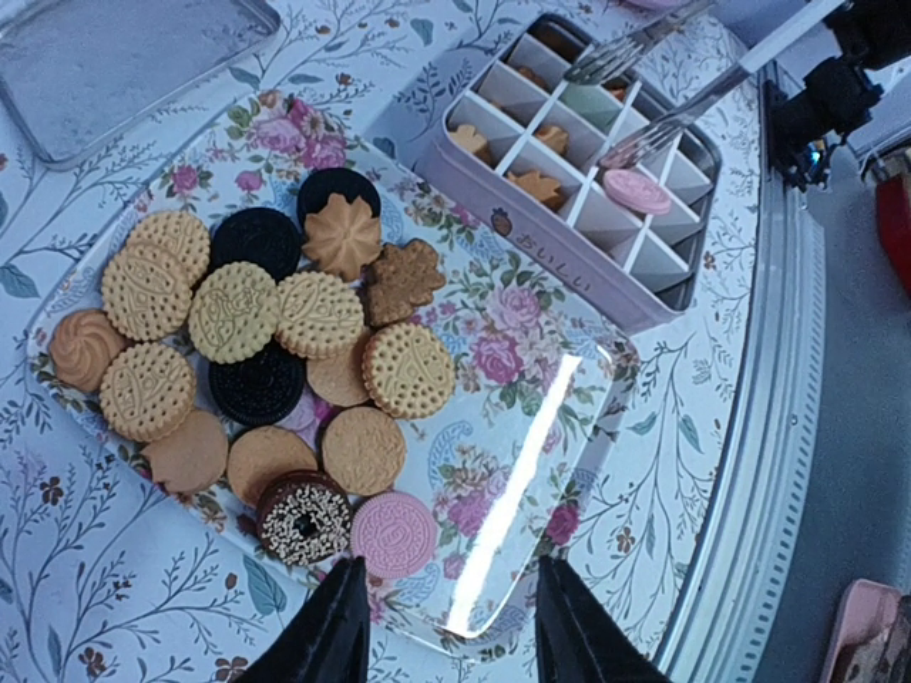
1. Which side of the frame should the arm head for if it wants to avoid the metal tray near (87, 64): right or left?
right
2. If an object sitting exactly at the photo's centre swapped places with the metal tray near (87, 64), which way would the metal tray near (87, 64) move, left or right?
right
